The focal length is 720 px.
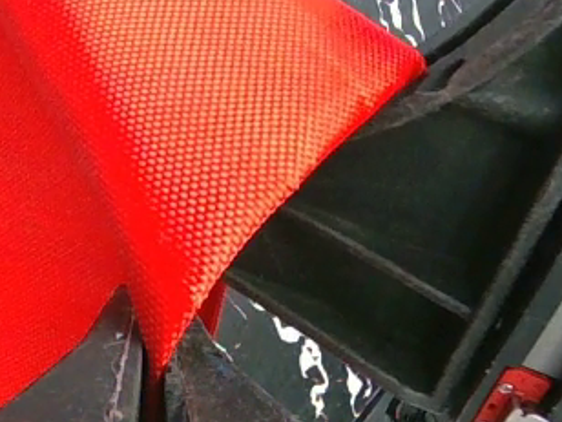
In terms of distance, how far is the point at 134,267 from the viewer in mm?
107

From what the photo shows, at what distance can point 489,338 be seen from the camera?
0.14 m

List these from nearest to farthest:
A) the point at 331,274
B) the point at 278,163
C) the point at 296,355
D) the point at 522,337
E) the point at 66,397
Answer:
the point at 66,397
the point at 278,163
the point at 522,337
the point at 331,274
the point at 296,355

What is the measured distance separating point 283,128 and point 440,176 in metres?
0.04

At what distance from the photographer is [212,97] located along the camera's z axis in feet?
0.37

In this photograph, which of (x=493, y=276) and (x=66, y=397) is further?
(x=493, y=276)

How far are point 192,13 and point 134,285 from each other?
4.7 cm

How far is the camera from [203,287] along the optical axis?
0.331 ft

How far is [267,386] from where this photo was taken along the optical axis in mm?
511

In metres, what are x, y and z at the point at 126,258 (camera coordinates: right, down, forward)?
(-0.024, 0.007, 0.109)

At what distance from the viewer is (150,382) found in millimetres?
106

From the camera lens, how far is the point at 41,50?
124 millimetres

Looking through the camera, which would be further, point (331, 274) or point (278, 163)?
point (331, 274)

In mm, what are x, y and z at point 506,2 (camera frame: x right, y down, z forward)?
(43, -40, 145)

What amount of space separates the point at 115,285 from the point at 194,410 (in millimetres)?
52

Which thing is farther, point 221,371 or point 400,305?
point 400,305

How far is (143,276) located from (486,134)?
64 mm

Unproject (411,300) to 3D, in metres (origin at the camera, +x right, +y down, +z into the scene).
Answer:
(0.025, 0.018, 0.149)

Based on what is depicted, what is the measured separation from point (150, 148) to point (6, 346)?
0.07m

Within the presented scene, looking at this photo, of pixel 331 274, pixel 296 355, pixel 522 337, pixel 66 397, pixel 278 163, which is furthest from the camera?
pixel 296 355

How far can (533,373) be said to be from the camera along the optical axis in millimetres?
134

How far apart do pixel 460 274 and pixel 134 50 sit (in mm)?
72

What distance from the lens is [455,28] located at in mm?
158
